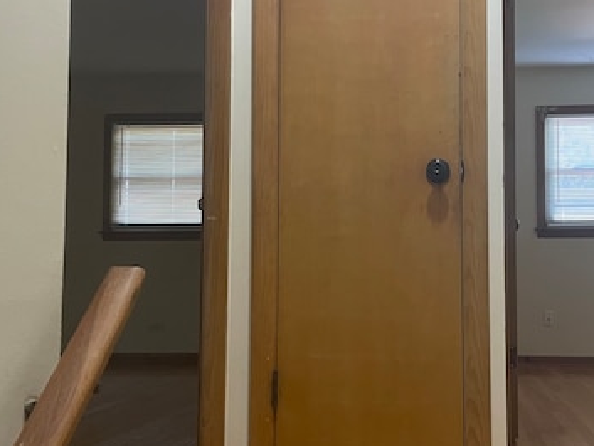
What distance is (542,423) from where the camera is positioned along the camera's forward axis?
303 cm

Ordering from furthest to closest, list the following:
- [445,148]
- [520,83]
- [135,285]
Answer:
[520,83]
[445,148]
[135,285]

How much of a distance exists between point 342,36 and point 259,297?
753 millimetres

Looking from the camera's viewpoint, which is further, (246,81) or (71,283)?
(71,283)

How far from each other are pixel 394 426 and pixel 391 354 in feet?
0.62

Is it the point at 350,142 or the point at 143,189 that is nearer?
the point at 350,142

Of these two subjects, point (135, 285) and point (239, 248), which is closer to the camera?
point (135, 285)

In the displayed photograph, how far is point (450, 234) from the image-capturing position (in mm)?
1784

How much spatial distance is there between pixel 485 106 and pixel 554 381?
10.4 ft

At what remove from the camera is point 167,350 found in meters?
5.66

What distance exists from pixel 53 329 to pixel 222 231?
95cm

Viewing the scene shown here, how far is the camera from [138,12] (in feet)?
15.2

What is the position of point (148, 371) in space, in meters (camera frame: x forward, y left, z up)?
(5.24, 1.09, -1.11)

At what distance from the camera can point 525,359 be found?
512cm

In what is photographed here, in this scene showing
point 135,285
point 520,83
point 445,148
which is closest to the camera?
point 135,285

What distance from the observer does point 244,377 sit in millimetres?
1883

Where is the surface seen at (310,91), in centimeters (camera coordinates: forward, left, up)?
(190, -4, 36)

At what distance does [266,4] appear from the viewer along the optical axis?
193 cm

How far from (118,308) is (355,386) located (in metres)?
1.08

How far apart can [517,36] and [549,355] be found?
7.99ft

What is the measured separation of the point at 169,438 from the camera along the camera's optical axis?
9.46 ft

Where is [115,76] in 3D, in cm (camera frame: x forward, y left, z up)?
(593, 151, 123)

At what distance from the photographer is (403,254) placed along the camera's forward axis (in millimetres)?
1812
